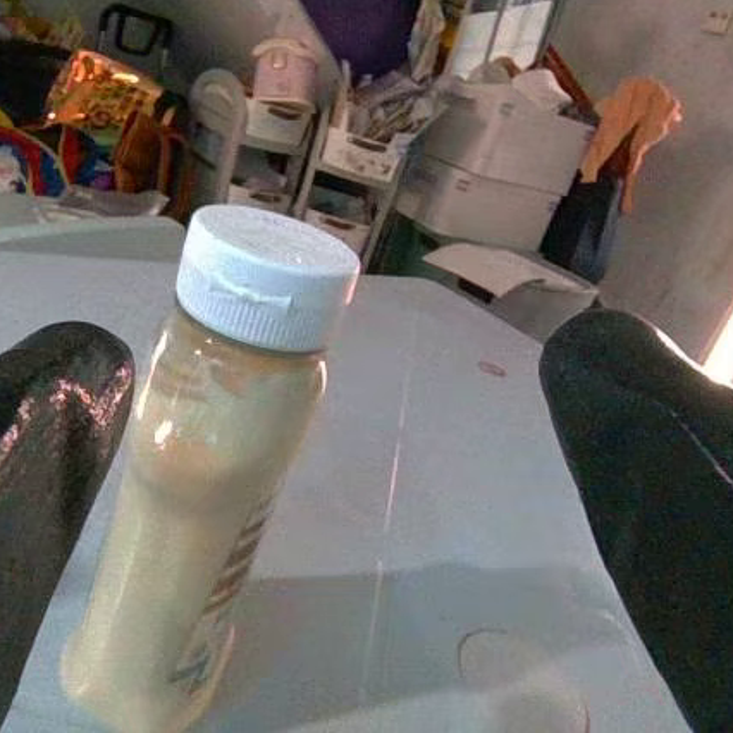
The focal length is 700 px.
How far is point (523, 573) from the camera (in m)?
0.32
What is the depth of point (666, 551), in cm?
7.3
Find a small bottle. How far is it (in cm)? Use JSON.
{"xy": [236, 384], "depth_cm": 15.2}
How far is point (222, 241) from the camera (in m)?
0.14
